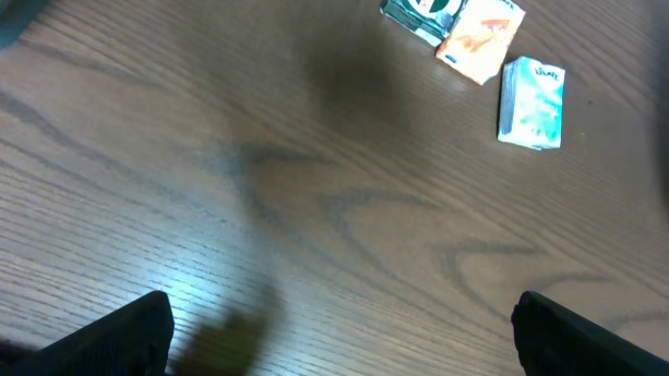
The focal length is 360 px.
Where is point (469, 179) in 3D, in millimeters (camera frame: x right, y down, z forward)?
(122, -8, 318)

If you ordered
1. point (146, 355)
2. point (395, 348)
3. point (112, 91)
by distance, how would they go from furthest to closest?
point (395, 348)
point (112, 91)
point (146, 355)

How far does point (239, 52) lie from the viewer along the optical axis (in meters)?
0.275

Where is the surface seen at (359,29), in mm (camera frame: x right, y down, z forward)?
(21, -135, 301)

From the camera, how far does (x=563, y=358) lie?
72mm

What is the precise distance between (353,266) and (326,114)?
12.5 centimetres

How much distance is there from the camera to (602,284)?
348 mm

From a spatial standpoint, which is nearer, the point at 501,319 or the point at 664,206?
the point at 501,319

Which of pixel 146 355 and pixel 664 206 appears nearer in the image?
pixel 146 355

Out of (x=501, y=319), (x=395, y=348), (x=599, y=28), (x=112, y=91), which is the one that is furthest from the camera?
(x=599, y=28)

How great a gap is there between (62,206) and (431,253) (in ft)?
0.915

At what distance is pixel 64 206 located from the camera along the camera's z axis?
240 mm

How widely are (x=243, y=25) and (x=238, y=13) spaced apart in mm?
10

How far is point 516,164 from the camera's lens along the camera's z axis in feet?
1.087

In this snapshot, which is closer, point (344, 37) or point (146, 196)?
point (146, 196)

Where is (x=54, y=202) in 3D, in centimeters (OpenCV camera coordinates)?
(-18.9, 1.0, 23.9)

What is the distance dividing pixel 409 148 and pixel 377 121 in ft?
0.122

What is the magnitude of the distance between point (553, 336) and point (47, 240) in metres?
0.288

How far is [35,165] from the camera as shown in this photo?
0.779ft

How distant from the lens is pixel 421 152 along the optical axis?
30.8cm

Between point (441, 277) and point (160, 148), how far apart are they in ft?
0.811

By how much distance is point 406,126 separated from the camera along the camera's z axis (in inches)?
12.05

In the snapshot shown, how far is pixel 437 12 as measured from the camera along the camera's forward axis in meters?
0.291
